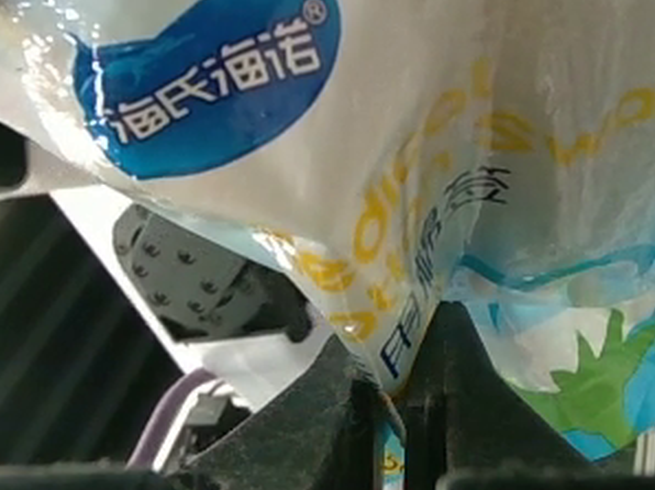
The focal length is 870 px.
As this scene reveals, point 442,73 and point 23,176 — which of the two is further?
point 23,176

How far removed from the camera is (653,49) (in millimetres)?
109

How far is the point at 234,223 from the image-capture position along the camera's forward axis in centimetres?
9.3

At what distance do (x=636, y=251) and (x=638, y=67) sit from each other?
3.7 cm

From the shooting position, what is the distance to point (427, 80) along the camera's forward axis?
0.099 m

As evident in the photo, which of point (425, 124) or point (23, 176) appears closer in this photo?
point (425, 124)

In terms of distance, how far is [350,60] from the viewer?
89 millimetres

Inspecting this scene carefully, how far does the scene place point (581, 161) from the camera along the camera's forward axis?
0.121 metres

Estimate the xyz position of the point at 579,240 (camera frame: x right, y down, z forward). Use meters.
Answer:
(0.039, -0.001, 0.132)

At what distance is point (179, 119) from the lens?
0.279ft

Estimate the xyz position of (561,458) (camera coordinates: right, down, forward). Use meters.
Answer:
(0.022, 0.020, 0.079)

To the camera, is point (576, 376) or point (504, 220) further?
point (576, 376)

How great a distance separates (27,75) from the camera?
3.32 inches

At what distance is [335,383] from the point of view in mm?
103

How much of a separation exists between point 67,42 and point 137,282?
9.50 inches

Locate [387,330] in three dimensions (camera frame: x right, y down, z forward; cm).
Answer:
(0.8, 1.0, 10.6)

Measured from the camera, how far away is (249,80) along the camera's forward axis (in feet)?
0.277

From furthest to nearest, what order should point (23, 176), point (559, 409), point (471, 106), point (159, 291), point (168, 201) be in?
point (159, 291)
point (23, 176)
point (559, 409)
point (471, 106)
point (168, 201)

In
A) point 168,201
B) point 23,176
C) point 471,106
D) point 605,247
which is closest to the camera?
point 168,201

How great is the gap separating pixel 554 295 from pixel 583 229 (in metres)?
0.016
